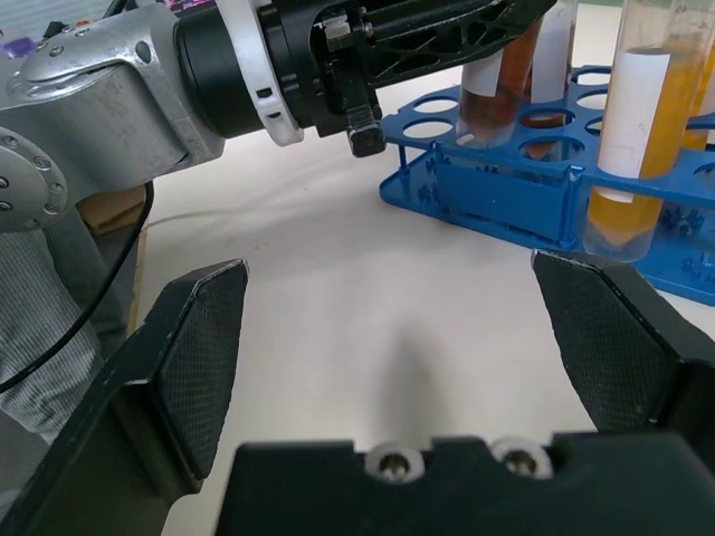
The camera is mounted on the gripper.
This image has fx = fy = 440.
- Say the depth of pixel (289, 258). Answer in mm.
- 248 mm.
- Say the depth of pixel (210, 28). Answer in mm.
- 154 mm.
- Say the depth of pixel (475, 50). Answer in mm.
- 154 mm.
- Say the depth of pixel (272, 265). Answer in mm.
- 246 mm.
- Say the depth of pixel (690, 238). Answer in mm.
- 192 mm.
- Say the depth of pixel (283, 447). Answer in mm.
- 52 mm.
